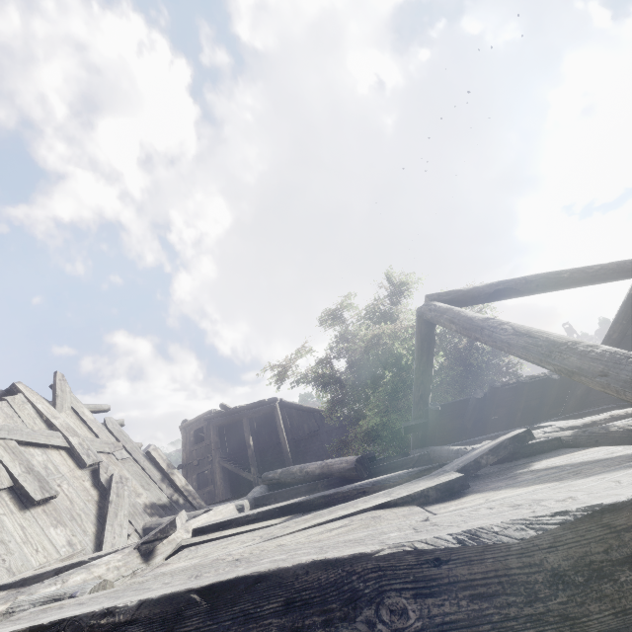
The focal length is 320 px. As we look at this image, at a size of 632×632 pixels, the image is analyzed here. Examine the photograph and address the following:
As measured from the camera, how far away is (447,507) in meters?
2.17

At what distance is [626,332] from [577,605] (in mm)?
8876

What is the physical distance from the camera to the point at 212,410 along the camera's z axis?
74.8ft

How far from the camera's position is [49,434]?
589cm

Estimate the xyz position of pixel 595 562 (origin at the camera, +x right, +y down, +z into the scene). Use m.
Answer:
(1.12, 0.98, 1.26)

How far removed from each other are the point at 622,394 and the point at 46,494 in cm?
730

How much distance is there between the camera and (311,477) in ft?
26.2

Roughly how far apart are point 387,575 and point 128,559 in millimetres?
2413

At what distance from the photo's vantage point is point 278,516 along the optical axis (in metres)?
3.49

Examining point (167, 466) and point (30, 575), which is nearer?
point (30, 575)

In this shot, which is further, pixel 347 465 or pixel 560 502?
pixel 347 465

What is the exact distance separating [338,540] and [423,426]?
786 cm

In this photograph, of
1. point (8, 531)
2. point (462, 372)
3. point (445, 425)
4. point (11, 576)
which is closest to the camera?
point (11, 576)

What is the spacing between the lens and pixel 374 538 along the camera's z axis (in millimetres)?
1518

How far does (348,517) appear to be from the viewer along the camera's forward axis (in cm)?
239

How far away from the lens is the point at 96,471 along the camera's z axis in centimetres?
598

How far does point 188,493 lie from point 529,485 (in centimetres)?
710

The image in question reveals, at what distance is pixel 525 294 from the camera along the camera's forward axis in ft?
22.9

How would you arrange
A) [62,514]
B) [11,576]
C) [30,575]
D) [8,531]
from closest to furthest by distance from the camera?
1. [30,575]
2. [11,576]
3. [8,531]
4. [62,514]

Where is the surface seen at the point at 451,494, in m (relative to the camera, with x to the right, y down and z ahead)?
(1.05, 1.38, 2.44)

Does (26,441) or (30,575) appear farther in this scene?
(26,441)

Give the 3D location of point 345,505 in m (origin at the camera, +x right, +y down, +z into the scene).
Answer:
(0.25, 1.63, 2.72)

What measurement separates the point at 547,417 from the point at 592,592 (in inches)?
394
